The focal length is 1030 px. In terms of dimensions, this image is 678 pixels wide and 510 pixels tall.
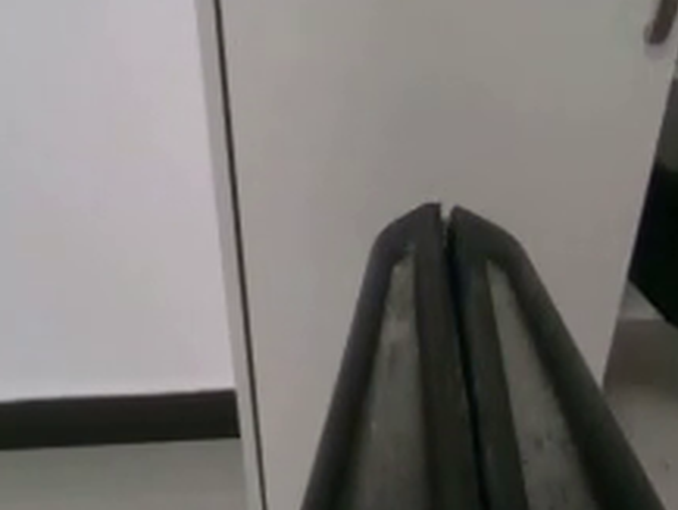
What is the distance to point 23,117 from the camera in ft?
2.60

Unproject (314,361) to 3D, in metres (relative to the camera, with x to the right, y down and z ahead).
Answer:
(-0.015, 0.063, 0.607)

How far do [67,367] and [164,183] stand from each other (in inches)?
9.12

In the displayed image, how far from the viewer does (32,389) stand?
3.186ft

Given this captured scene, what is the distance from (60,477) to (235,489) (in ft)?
0.56

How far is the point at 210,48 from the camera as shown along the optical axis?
464 mm

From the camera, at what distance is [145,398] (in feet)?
3.22

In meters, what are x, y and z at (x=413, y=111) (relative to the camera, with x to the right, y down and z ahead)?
(0.037, -0.071, 0.506)

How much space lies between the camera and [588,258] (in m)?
0.58

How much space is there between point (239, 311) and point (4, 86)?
0.32 metres

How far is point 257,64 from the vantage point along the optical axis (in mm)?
479

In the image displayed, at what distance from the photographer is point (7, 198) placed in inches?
33.01

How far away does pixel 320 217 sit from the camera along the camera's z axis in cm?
54.0

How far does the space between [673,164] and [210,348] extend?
1.445ft

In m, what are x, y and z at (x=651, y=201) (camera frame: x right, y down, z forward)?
(0.231, -0.039, 0.753)

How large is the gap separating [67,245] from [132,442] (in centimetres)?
23.9

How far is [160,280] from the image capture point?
900 mm
